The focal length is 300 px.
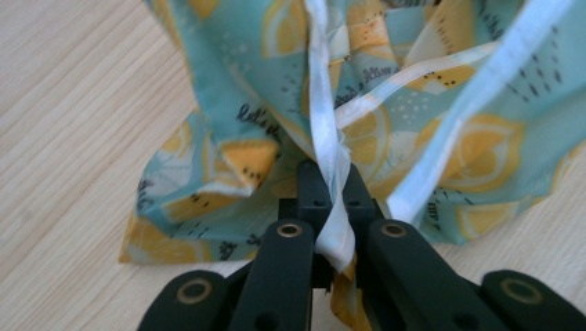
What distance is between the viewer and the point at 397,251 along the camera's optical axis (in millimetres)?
63

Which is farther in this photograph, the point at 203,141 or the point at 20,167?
the point at 20,167

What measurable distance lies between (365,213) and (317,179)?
19 mm

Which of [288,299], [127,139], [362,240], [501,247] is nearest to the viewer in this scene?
[288,299]

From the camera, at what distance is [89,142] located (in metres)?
0.151

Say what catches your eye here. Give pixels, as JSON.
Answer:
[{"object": "bag", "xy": [264, 116]}]

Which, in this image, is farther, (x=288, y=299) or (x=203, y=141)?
(x=203, y=141)

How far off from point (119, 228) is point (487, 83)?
17.1 centimetres

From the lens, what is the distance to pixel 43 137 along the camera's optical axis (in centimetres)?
15.6

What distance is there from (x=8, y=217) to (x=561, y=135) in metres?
0.247

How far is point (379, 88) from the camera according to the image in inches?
4.45

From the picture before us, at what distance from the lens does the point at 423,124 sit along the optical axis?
4.18 inches

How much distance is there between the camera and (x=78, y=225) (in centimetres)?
13.9

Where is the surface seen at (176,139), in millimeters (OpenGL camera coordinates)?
(-47, 10, -121)

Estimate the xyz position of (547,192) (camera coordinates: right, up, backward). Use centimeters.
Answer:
(9.7, -1.0, -11.3)

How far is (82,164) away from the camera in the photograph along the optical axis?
0.148 metres

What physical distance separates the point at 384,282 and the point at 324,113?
0.053 meters

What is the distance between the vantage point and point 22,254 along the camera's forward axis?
138mm
